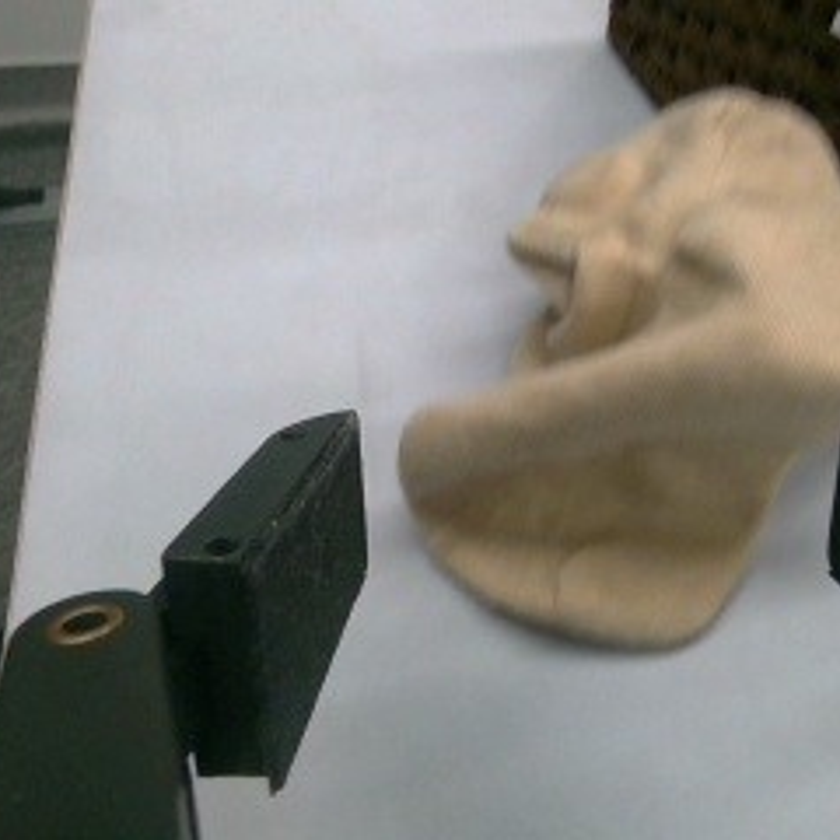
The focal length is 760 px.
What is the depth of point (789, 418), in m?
0.131
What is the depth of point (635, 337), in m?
0.153
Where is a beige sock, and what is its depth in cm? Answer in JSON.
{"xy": [589, 477], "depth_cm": 15.4}
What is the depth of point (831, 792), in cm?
13.8
